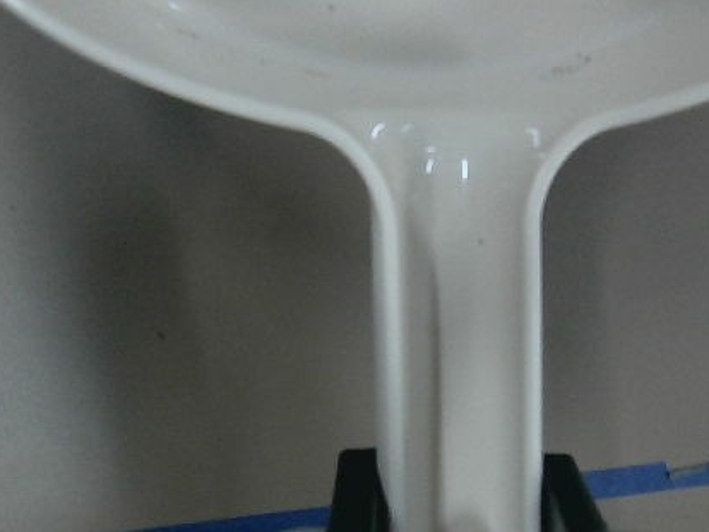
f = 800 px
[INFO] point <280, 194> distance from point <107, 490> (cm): 10.1
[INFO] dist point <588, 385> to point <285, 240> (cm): 9.6
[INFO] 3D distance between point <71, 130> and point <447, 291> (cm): 11.4
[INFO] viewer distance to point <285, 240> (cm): 21.8
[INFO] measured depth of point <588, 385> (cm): 22.7
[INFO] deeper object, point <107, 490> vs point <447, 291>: point <107, 490>
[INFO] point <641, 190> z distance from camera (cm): 21.4
